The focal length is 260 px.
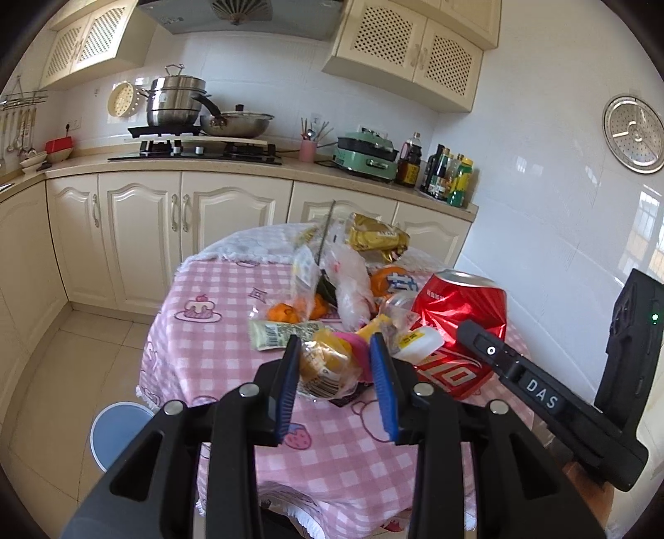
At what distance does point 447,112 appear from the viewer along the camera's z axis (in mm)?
1194

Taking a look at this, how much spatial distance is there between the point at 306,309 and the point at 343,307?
4.1 cm

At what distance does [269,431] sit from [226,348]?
18.9 cm

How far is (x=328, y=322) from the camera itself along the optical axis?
303mm

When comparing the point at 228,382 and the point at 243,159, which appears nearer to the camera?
the point at 228,382

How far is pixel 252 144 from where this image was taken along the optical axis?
0.909 m

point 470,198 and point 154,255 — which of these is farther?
point 470,198

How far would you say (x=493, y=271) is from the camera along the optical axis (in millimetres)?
935

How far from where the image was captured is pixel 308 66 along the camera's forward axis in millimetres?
1034

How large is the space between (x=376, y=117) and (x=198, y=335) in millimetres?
1472

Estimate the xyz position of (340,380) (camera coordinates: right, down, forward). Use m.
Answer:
(0.003, 0.047, 0.110)

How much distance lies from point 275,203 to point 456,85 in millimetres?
1110

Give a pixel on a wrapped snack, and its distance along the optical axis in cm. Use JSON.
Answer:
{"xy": [324, 369], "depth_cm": 10.9}

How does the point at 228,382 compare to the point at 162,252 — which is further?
the point at 162,252

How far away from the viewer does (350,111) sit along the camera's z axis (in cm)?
121.6

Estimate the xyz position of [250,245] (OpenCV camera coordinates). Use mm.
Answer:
(-146, -56, 426)

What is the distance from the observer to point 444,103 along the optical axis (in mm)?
1049

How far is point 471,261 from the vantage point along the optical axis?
1068 millimetres
